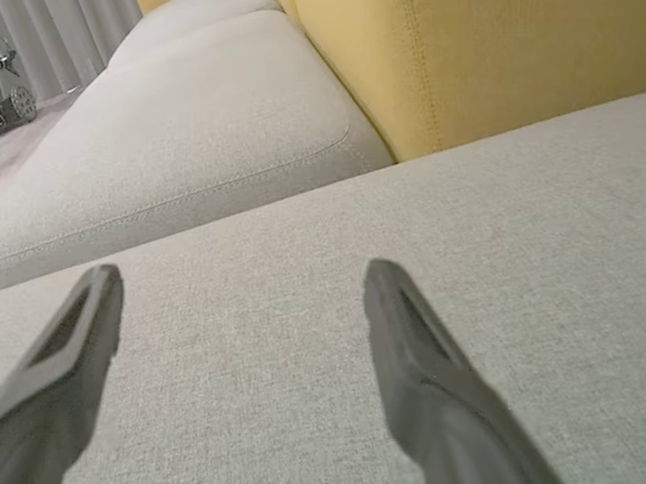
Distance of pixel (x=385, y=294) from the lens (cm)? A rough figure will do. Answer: 10cm, roughly.
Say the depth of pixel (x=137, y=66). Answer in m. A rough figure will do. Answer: Somewhere near 1.28m.
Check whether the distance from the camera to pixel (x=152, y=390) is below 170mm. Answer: No
